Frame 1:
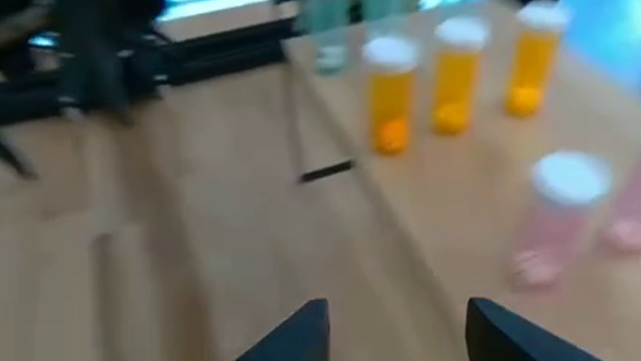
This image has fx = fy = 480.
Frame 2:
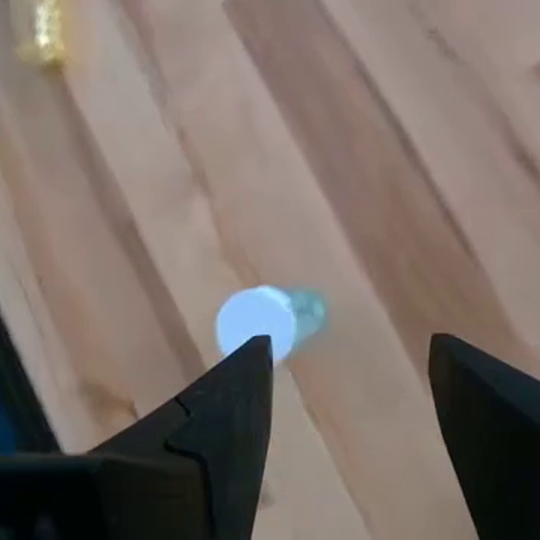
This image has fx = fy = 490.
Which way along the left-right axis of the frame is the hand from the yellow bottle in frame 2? right
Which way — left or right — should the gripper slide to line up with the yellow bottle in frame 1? right
